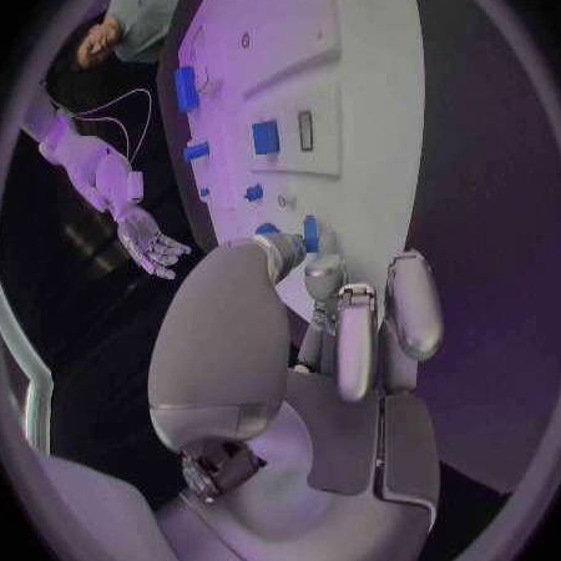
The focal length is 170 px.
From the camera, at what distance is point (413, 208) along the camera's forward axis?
0.270 ft

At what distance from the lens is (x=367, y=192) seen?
102mm

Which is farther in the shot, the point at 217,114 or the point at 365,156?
the point at 217,114

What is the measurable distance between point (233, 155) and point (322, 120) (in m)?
0.14

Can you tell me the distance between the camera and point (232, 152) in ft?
0.64

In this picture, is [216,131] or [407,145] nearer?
[407,145]

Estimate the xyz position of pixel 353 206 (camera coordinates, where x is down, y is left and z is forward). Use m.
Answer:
(-0.044, -0.054, 0.115)

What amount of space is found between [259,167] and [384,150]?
0.13 metres

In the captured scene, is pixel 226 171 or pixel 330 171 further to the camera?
pixel 226 171

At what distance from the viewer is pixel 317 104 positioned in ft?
0.29

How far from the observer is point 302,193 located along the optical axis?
14.8 cm

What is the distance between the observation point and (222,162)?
8.78 inches

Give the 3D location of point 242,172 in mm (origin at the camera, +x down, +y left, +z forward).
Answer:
(-112, 51, 202)

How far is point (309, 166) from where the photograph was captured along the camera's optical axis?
12.0cm

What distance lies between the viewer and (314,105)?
0.09 meters

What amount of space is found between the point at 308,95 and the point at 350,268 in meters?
0.12

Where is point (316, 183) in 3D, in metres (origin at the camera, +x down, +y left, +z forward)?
(-0.065, -0.029, 0.132)

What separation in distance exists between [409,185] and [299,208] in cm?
10.1

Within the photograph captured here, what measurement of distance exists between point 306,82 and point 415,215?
0.10 meters

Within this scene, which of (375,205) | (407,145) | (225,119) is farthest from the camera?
(225,119)

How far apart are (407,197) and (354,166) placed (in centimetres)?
3.9

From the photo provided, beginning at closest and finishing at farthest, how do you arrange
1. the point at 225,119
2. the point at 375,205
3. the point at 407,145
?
the point at 407,145
the point at 375,205
the point at 225,119

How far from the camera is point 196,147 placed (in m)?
0.20
